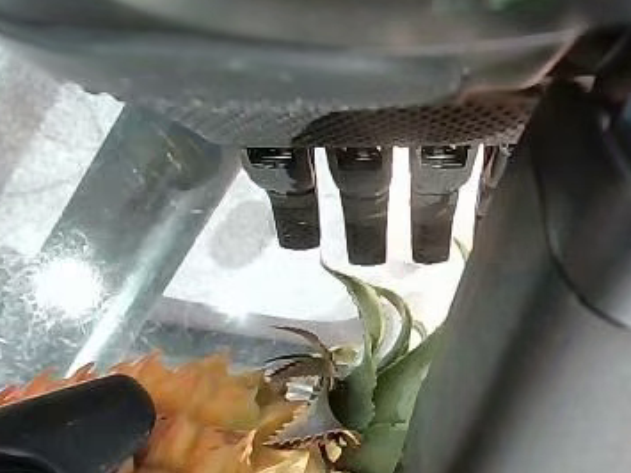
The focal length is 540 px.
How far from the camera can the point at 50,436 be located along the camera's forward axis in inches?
4.12

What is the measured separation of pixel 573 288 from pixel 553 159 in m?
0.014

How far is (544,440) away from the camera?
57 mm

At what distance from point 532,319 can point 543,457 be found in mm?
18

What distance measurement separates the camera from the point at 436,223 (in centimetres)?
13.8

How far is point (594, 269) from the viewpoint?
49 millimetres

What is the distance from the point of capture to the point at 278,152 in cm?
12.4

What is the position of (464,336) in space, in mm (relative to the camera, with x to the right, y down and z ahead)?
(19, 13, 66)

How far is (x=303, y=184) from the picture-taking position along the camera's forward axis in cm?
13.4

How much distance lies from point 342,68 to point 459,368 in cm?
3.8

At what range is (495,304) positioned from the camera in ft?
0.198

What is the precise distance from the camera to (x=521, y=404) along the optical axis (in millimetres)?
57

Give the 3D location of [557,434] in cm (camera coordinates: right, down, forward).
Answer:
(2.7, 2.2, 5.6)

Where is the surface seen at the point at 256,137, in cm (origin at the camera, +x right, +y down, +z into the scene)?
(-1.1, -1.8, 10.9)

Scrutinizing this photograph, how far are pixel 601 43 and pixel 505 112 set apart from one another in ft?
0.090

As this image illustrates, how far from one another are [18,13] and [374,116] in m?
0.050

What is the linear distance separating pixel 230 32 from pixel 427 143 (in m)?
0.047

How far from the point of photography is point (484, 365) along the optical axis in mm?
61
